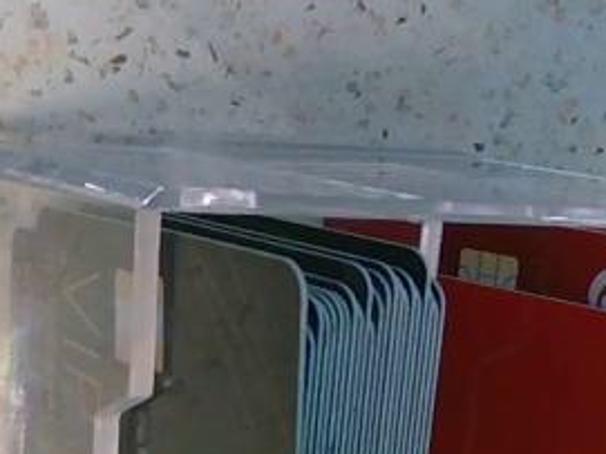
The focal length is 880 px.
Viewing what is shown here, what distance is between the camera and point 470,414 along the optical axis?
0.116 metres

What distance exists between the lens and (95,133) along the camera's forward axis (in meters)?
0.135

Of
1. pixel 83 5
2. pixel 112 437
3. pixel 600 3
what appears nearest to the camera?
pixel 112 437

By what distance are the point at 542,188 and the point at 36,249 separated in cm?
10.0

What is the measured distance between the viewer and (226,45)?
5.60 inches

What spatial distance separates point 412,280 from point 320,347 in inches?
0.67

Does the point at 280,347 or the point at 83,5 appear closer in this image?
the point at 280,347

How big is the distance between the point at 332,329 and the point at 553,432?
0.138ft

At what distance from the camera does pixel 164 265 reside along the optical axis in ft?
0.307

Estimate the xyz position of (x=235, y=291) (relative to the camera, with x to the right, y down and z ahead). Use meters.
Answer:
(-0.007, 0.006, 0.086)

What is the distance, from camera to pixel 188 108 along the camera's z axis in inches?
5.55

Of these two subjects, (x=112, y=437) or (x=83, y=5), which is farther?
(x=83, y=5)

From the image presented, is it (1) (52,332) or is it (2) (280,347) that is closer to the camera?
(2) (280,347)

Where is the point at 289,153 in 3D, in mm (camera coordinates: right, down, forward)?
(-3, -13, 151)

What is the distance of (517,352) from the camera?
4.47 inches

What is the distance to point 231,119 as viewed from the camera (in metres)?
0.145

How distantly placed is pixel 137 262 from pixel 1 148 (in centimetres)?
4.4

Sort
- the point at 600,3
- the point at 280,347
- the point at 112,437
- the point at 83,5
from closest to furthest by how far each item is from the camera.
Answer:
the point at 280,347 < the point at 112,437 < the point at 83,5 < the point at 600,3

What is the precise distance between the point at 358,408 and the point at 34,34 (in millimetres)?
76

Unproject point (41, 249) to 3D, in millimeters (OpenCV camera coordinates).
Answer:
(-36, 3, 116)

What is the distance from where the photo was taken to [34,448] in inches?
4.75

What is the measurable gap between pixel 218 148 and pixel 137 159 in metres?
0.015

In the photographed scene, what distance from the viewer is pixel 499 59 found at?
167mm
